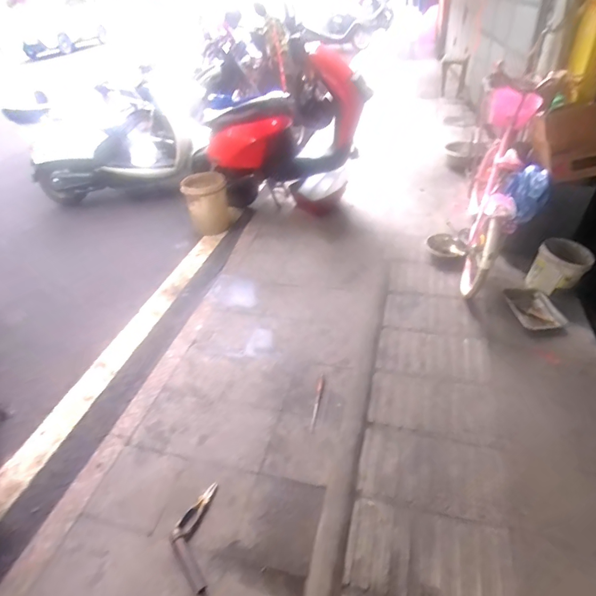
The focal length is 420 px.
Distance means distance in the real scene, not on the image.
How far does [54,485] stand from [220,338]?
3.013 ft

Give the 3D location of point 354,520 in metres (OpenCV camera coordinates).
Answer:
(0.194, 0.759, 1.425)

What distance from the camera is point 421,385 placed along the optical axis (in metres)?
1.828

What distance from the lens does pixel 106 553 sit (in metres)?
1.358

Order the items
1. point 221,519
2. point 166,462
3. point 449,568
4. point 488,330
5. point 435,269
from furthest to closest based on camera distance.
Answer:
point 435,269 → point 488,330 → point 166,462 → point 221,519 → point 449,568

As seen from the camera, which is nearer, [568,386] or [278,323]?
[568,386]

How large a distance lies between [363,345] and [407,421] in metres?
0.453

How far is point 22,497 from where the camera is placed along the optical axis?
1499 millimetres

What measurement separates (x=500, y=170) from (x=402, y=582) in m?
1.928

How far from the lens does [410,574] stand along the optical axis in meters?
1.291

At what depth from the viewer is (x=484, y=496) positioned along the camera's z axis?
1.457m

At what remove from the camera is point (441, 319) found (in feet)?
6.925

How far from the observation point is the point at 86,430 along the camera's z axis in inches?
67.70

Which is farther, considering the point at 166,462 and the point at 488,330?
the point at 488,330

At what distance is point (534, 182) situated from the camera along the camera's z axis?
2161mm

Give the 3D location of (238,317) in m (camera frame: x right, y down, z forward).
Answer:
(-0.326, 0.106, 2.265)

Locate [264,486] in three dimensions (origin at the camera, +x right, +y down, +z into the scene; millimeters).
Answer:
(-123, 696, 1535)

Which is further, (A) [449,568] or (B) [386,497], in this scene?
(B) [386,497]

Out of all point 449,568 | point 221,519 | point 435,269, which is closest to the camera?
point 449,568

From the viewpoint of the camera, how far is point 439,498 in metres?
1.466

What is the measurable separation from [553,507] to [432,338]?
2.711 ft

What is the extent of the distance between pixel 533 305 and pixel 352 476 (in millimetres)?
1324

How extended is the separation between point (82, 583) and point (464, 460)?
1355 millimetres
